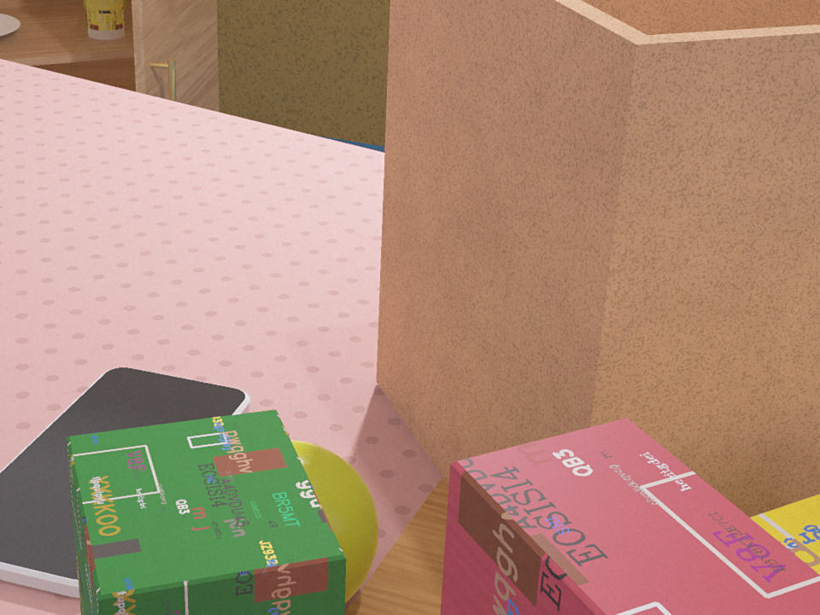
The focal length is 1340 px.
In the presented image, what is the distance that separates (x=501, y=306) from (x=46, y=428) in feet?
0.71

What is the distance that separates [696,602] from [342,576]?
142 mm

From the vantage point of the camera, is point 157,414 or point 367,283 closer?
point 157,414

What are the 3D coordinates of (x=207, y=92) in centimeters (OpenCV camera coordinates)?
(-33.3, -35.4, 221.3)

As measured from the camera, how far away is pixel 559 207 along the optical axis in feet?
1.44

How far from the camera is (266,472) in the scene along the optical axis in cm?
35.4

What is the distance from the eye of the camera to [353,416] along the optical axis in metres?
0.62

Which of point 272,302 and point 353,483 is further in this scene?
point 272,302

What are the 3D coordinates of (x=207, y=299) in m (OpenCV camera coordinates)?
(-0.108, -0.004, 0.720)

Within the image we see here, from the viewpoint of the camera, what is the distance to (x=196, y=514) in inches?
13.24

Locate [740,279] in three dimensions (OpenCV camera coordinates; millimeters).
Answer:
(107, -9, 434)

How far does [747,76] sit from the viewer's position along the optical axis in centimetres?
40.0

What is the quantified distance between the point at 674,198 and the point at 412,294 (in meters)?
0.19

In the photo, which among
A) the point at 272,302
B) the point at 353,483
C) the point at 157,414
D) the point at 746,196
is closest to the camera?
the point at 746,196

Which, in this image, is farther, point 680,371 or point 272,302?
point 272,302

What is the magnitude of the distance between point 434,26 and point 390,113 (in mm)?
66

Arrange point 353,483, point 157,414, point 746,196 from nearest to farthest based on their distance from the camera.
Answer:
point 746,196
point 353,483
point 157,414

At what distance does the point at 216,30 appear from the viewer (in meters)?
2.23

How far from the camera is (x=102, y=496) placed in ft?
1.12

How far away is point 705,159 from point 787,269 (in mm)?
56

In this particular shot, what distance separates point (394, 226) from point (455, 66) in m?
0.11

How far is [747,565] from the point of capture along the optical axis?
207mm

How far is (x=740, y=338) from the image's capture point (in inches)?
17.54
